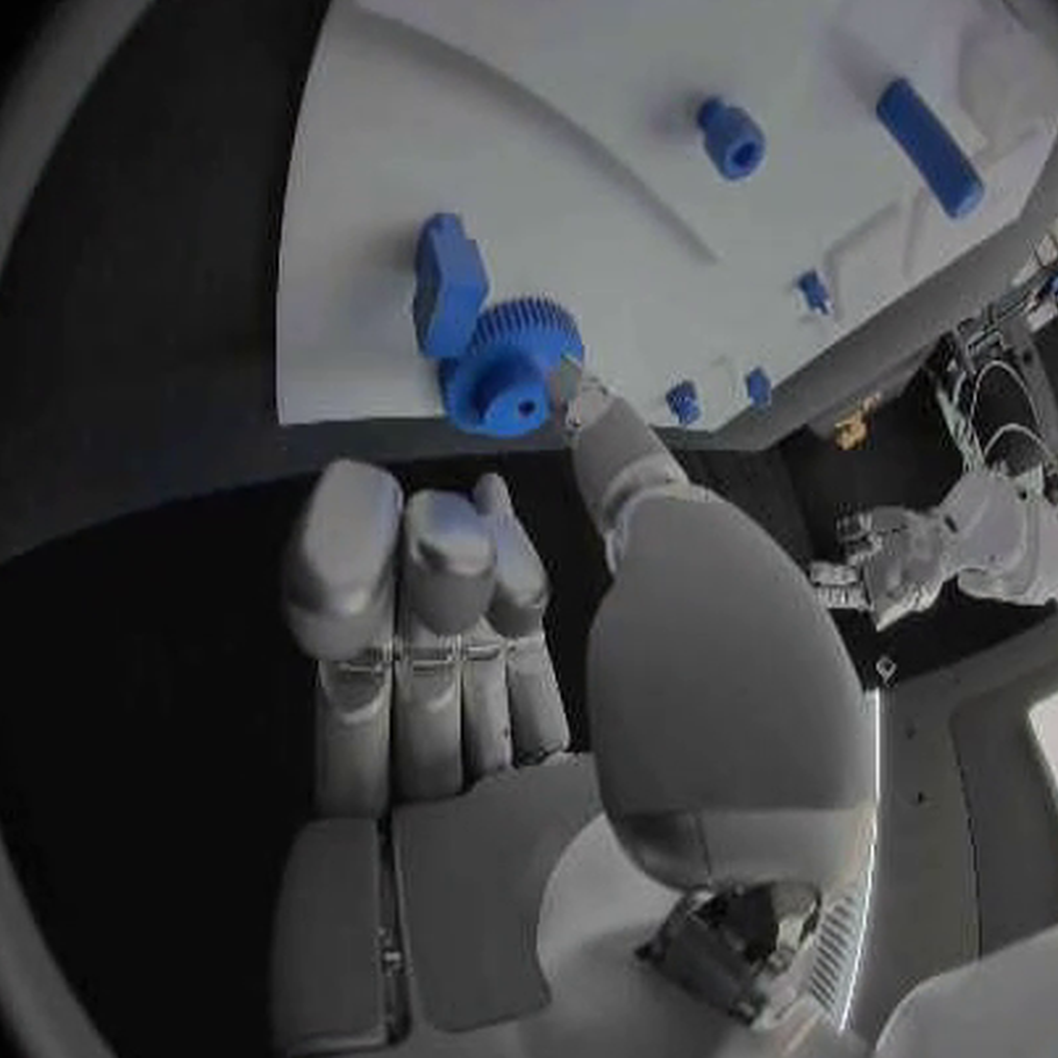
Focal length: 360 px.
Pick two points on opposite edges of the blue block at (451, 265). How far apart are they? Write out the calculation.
Actual size: about 3.3 cm
Edges: (451, 214), (451, 361)
Size in the image = 361 - 214 = 147 px
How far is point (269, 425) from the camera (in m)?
0.106
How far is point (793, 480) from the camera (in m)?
2.079
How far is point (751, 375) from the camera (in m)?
0.255
